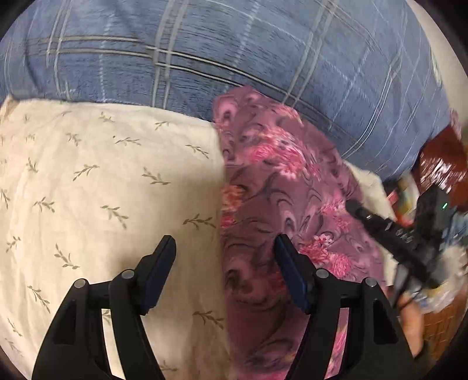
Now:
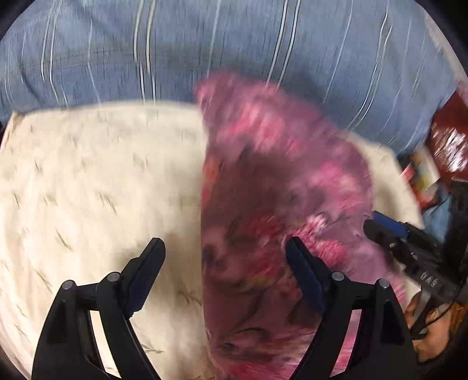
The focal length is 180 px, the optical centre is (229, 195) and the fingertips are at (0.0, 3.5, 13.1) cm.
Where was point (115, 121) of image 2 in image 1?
[121, 123]
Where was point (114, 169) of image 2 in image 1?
[119, 176]
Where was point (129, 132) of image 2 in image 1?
[136, 138]
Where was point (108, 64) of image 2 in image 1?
[122, 58]
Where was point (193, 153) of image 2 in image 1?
[207, 168]
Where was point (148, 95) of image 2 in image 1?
[159, 100]
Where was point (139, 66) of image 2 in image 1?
[157, 67]
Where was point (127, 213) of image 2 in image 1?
[133, 227]
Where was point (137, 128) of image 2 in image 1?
[146, 134]
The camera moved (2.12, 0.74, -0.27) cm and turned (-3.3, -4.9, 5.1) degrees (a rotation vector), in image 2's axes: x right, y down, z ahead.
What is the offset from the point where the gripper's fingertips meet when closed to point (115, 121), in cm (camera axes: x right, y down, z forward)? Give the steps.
Same point in image 1: (121, 123)
Lens distortion: too large to triangulate
Estimated depth ≈ 14.4 cm
Right of the camera ≈ -11.6 cm
Down from the camera ≈ -7.5 cm
Offset = (right, down, depth) - fingertips = (-11.6, -7.5, 14.4) - (0.0, 3.5, 13.1) = (-11.6, -11.0, 1.3) cm
Between the fingers? no
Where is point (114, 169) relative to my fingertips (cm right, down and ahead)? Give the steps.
Same point in image 1: (119, 176)
Lens distortion: too large to triangulate
Estimated depth ≈ 12.6 cm
Right of the camera ≈ -9.5 cm
Down from the camera ≈ -2.2 cm
Offset = (right, down, depth) - fingertips = (-9.5, -2.2, 12.6) - (0.0, 3.5, 13.1) = (-9.5, -5.7, -0.5) cm
Between the fingers? no
